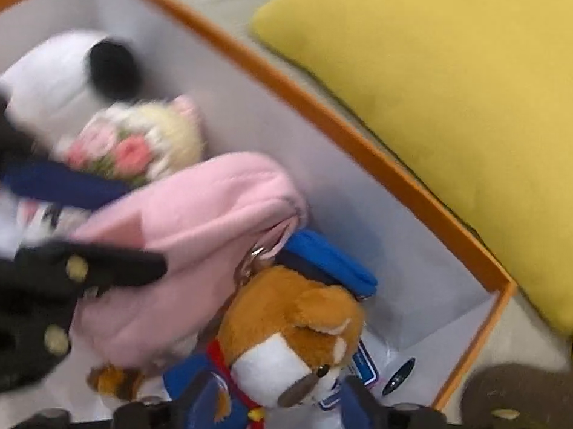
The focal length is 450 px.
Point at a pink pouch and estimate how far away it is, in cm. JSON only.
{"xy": [209, 216], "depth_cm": 18.3}
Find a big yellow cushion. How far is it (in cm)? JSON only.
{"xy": [491, 27], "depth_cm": 24.6}
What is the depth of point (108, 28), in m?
0.22
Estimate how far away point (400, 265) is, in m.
0.20
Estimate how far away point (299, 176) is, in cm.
21.0
